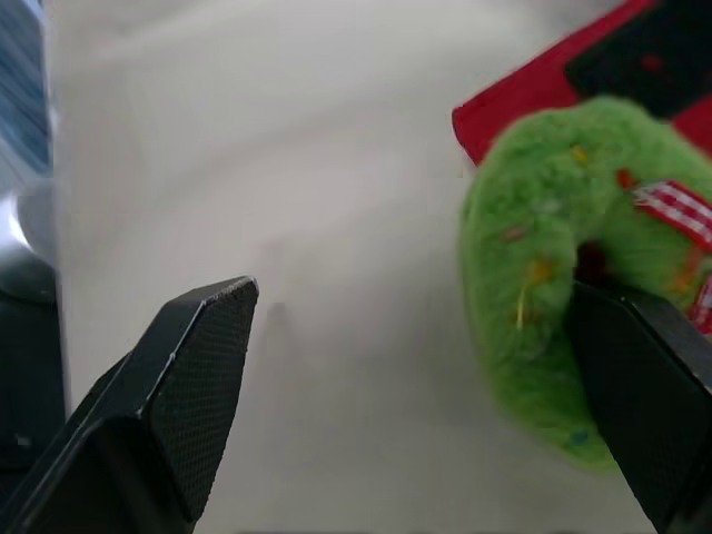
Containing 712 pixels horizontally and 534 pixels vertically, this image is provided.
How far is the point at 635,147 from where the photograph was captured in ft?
0.270

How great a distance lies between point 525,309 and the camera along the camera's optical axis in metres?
0.084

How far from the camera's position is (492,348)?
8.7 centimetres

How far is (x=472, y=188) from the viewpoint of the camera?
0.085 metres

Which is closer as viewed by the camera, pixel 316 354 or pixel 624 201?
pixel 624 201

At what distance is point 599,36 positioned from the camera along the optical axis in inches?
4.22

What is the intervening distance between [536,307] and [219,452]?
0.064m

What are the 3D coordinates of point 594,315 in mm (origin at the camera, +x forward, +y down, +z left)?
(79, 9, -43)

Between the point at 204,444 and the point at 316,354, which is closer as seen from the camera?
the point at 204,444

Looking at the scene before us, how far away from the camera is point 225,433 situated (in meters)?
0.075

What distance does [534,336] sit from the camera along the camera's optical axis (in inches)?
3.34

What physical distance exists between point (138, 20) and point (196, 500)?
0.187m

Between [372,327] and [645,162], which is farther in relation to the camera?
[372,327]

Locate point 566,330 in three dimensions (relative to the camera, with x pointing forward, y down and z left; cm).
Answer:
(8.5, 1.2, -4.1)

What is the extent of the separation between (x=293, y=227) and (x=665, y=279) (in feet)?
0.286

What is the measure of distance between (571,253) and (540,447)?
0.040 meters

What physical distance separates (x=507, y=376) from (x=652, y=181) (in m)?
0.046

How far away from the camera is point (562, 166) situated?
83 mm

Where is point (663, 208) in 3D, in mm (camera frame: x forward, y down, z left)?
(80, -11, -57)

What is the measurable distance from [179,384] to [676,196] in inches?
3.66

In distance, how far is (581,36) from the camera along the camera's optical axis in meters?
0.109
